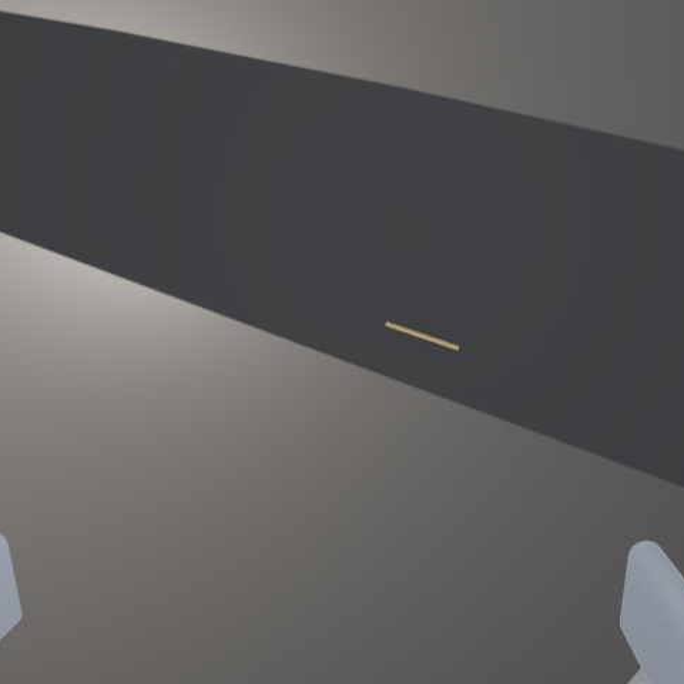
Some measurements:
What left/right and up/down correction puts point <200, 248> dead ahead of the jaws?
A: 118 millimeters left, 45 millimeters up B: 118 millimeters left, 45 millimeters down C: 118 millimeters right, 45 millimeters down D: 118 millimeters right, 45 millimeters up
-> A
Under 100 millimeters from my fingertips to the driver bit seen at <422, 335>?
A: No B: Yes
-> A
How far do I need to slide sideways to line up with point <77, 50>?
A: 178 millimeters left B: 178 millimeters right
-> A
